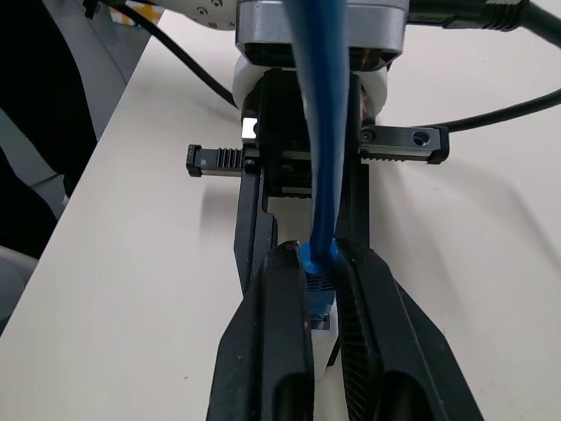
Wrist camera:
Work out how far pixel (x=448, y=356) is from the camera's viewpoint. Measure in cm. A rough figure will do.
approximately 6 centimetres
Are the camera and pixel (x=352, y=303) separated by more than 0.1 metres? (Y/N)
N
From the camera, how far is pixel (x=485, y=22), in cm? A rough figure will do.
approximately 11 centimetres
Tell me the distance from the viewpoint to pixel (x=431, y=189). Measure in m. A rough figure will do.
approximately 0.22 metres
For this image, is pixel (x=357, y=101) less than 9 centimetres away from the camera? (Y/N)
N
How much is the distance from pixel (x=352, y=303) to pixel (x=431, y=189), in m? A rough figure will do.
approximately 0.16 metres
